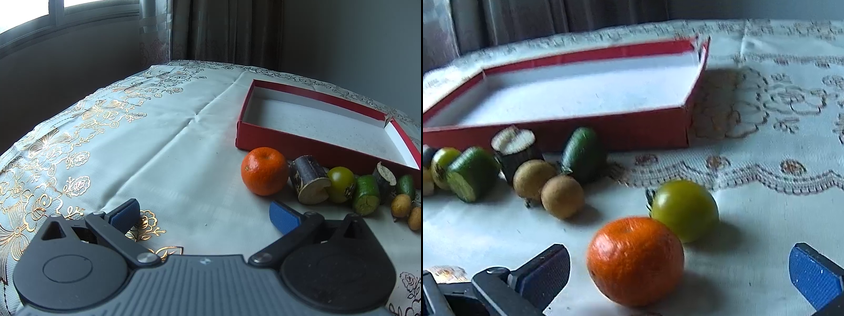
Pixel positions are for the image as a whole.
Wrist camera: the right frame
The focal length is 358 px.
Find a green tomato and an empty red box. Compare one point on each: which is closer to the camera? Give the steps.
Green tomato: pixel (684, 211), depth ≈ 18.0 cm
Empty red box: pixel (565, 130), depth ≈ 26.9 cm
Compare the depths: 18.0 < 26.9
Answer: green tomato
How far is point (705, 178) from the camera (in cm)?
24.0
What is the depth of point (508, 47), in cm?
70.0
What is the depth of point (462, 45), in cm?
78.6
